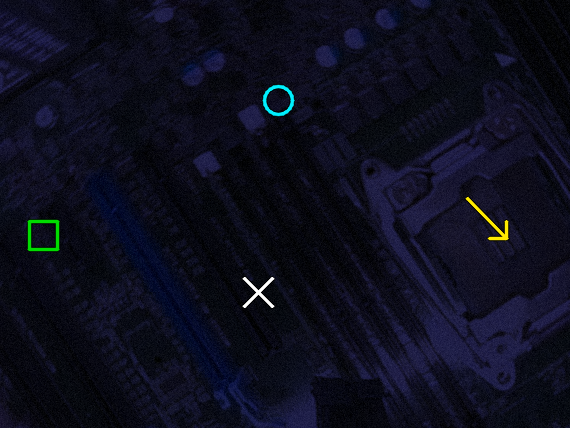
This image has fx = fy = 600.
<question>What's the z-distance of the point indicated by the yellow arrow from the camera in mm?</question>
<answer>227 mm</answer>
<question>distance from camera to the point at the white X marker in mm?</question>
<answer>233 mm</answer>
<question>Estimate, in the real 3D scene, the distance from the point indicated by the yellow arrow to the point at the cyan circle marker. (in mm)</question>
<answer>102 mm</answer>
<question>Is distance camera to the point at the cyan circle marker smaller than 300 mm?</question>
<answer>Yes</answer>
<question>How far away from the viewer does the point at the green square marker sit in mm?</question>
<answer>233 mm</answer>
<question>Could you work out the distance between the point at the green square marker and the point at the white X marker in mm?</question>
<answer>84 mm</answer>
